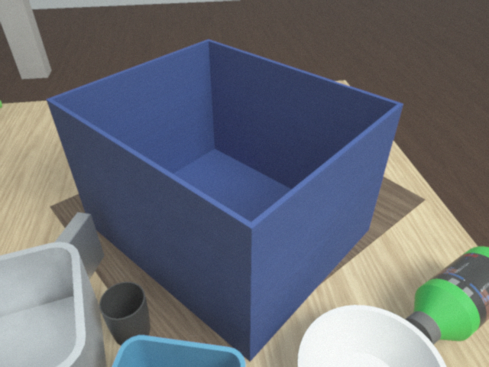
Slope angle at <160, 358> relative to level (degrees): 90
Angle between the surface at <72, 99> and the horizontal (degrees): 90
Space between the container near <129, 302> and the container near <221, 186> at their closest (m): 0.033
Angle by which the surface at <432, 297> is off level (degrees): 41
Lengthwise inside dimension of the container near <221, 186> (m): 0.262
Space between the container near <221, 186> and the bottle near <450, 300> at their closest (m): 0.085
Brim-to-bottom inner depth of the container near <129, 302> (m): 0.048
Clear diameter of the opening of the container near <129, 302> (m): 0.038
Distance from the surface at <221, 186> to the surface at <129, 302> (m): 0.217
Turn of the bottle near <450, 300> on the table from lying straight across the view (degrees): 35
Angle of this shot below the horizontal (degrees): 39
